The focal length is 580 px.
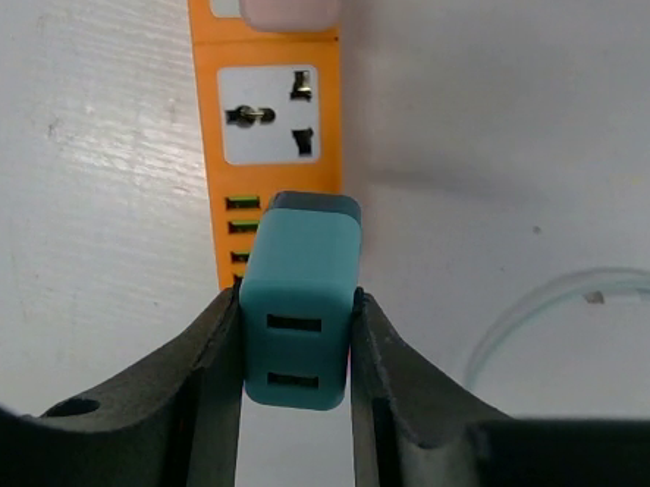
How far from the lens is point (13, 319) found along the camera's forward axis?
265 mm

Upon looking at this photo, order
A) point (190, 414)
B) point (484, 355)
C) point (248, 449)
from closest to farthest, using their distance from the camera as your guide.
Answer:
point (190, 414) → point (484, 355) → point (248, 449)

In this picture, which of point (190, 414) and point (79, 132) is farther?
point (79, 132)

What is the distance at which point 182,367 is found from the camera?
0.304ft

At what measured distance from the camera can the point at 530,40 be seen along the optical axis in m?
0.22

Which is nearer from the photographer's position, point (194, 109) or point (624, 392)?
point (194, 109)

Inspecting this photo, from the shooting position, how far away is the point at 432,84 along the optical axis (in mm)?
223

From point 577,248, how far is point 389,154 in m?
0.10

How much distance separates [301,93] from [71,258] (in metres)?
0.13

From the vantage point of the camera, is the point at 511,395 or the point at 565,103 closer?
the point at 565,103

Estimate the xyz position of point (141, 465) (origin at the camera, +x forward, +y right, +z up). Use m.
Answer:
(0.059, -0.019, -0.023)

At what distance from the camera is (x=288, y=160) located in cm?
20.4

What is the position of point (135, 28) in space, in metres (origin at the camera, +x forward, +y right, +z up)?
(0.214, -0.071, 0.081)

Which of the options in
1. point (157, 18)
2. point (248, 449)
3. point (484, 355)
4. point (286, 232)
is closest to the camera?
point (286, 232)

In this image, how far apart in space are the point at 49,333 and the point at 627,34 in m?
0.28

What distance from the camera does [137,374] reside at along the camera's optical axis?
0.09 metres

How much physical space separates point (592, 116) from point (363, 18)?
0.328 feet

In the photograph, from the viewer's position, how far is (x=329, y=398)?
140 mm

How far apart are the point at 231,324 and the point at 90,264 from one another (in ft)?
0.53

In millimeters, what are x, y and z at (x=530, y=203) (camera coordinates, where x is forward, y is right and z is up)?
(243, 87, 17)

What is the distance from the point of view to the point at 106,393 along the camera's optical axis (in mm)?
82

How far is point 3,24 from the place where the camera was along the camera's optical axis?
21.3 centimetres

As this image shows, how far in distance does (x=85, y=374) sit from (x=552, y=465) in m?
0.28
